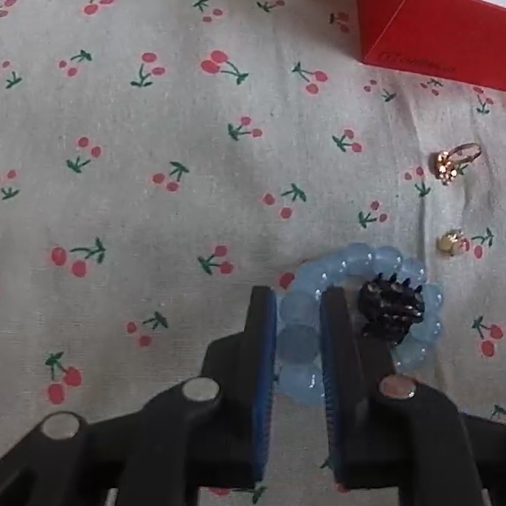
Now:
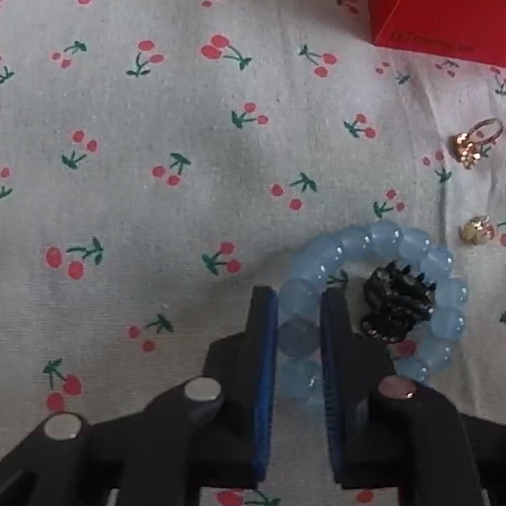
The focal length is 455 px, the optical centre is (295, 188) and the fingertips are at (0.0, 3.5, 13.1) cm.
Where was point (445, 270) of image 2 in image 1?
[420, 279]
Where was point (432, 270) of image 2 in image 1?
[412, 278]
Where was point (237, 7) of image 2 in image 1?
[235, 23]
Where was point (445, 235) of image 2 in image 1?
[424, 245]
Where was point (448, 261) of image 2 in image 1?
[421, 272]
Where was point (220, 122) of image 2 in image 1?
[218, 133]
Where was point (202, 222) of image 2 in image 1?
[198, 226]
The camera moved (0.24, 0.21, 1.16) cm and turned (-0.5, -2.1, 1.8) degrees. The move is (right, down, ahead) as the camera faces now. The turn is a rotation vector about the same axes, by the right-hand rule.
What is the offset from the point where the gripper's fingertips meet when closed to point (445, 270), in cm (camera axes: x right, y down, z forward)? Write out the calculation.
Match in image 1: (420, 279)
Lens distortion: small
Without the rotation = (420, 279) rotated by (0.5, 2.1, -1.8) degrees = (441, 272)
Shift in x = 441 - 445 = -4 px, too small to triangulate
Depth by eye ≈ 14.0 cm
Right of the camera ≈ 4.9 cm
Down from the camera ≈ 2.6 cm
From the fingertips = (right, down, depth) - fingertips = (4.9, 2.6, 14.0) - (0.0, 3.5, 13.1) = (4.9, -0.9, 0.9) cm
Would closing now pinch that exact spot? maybe
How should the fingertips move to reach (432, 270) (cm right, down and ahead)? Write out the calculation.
Match in image 1: (412, 278)
Lens distortion: small
Without the rotation = (412, 278) rotated by (0.5, 2.1, -1.8) degrees = (432, 271)
Shift in y = 271 - 270 = 1 px, too small to triangulate
Depth by eye ≈ 14.0 cm
Right of the camera ≈ 4.4 cm
Down from the camera ≈ 2.6 cm
From the fingertips = (right, down, depth) - fingertips = (4.4, 2.6, 14.0) - (0.0, 3.5, 13.1) = (4.4, -0.9, 0.9) cm
Would closing now pinch that exact spot? maybe
